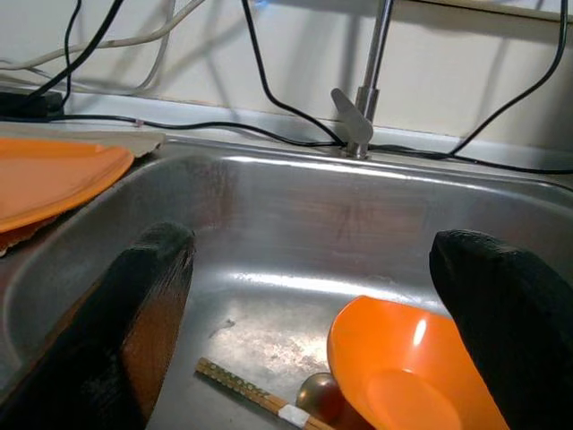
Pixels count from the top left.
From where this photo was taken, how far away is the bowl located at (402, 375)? 369 mm
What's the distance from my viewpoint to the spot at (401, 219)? 463 mm
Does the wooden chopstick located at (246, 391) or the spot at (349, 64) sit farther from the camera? The spot at (349, 64)
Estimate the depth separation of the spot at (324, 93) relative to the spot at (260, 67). 100 mm
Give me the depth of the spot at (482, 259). 77 mm
